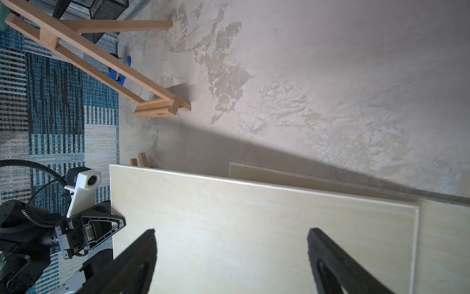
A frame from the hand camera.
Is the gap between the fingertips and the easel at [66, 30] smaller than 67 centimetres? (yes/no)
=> yes
